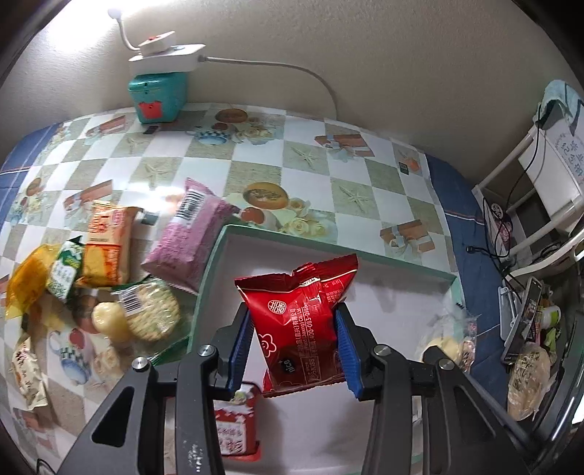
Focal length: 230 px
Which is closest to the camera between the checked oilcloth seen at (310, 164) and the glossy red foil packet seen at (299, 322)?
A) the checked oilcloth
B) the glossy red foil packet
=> B)
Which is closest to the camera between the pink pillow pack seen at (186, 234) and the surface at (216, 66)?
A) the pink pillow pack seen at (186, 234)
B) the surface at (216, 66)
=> A)
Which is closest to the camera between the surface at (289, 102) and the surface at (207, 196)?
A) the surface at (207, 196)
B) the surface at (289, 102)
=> A)
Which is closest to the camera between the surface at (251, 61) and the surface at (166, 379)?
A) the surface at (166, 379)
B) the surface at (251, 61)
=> A)
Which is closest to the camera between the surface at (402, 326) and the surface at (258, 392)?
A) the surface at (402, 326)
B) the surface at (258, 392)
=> B)
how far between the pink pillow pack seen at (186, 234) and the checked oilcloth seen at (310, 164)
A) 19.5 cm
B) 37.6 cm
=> A)
